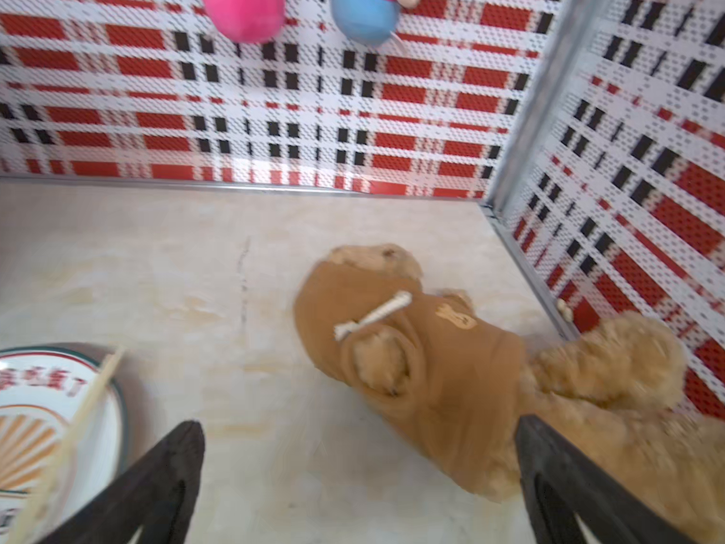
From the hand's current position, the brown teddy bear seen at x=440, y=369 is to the right.
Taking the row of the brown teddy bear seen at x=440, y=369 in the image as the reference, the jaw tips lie below it.
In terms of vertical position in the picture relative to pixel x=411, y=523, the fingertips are further up.
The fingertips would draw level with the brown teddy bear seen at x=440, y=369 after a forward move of 8.8 cm.
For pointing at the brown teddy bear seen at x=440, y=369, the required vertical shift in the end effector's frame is down.
